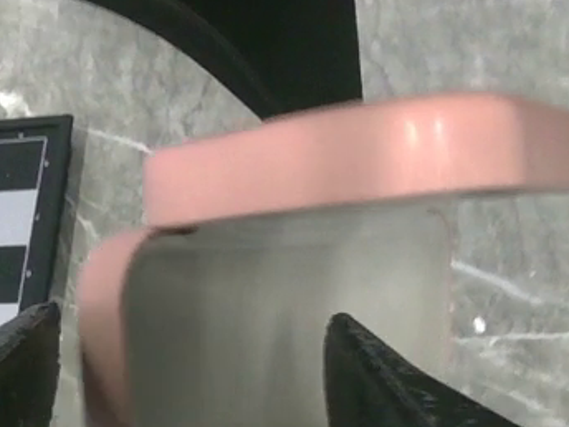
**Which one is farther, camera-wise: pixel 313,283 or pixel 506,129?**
Pixel 313,283

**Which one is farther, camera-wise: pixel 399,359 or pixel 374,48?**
Pixel 374,48

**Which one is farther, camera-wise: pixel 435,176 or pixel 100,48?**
Pixel 100,48

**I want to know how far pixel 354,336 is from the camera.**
126 millimetres

